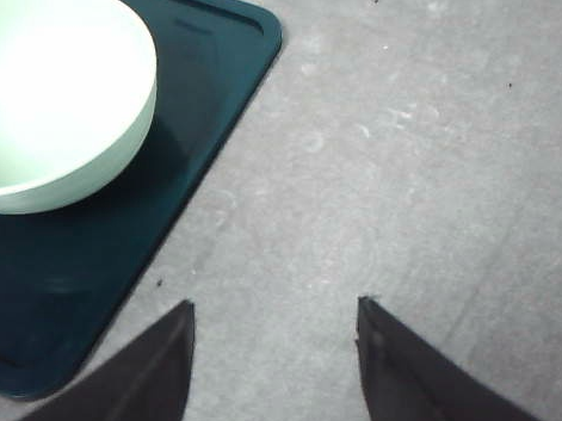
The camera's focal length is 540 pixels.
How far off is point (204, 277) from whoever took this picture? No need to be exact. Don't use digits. twenty-seven centimetres
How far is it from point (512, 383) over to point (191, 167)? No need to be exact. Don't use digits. nineteen centimetres
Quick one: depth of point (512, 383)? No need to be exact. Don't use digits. twenty-five centimetres
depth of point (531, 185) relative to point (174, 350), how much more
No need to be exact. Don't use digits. nineteen centimetres
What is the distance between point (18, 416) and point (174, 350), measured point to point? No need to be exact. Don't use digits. eighteen centimetres
